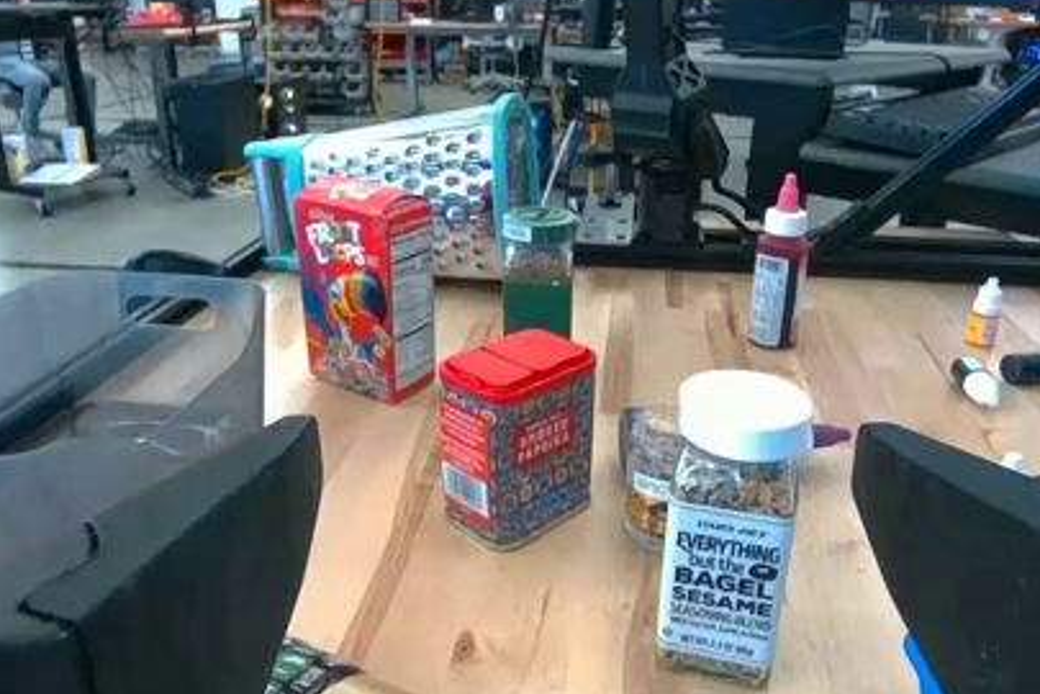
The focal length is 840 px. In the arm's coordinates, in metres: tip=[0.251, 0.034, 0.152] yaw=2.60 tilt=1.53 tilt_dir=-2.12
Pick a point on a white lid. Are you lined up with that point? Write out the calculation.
White lid: pixel (745, 412)
Spot straight below the gripper: below the picture
Offset right in the picture ≈ 0.073 m
Offset up in the picture ≈ 0.168 m
Picture right, in the arm's axes = (cos(yaw), sin(yaw)) = (cos(2.60), sin(2.60)) = (-0.857, 0.516)
Picture up, in the arm's axes = (-sin(yaw), cos(yaw)) = (-0.516, -0.857)
Move = offset right * picture right + offset up * picture up = 0.073 * (-0.857, 0.516) + 0.168 * (-0.516, -0.857) = (-0.149, -0.106) m
New position = tip + move = (0.251, 0.034) + (-0.149, -0.106) = (0.102, -0.072) m
Distance to move = sqrt((-0.149)^2 + (-0.106)^2) = 0.183 m
Lined up (within 0.02 m)? 0.183 >= 0.02, so no
